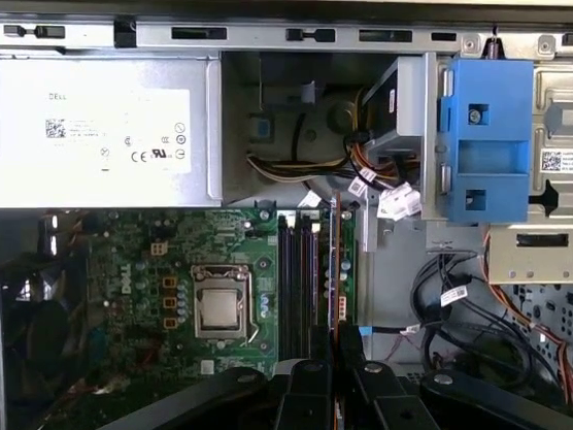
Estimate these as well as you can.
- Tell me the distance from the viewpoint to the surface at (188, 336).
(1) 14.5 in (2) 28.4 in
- (1) 14.5 in
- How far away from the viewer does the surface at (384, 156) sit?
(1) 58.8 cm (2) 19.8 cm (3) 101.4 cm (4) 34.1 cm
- (4) 34.1 cm
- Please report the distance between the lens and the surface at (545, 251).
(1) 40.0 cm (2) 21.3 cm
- (2) 21.3 cm
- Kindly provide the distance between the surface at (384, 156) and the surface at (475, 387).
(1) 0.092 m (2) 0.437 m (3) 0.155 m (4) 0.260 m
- (4) 0.260 m
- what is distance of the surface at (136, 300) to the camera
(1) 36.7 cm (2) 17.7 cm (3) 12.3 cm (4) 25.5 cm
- (1) 36.7 cm
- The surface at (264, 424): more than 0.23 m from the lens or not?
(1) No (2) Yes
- (1) No
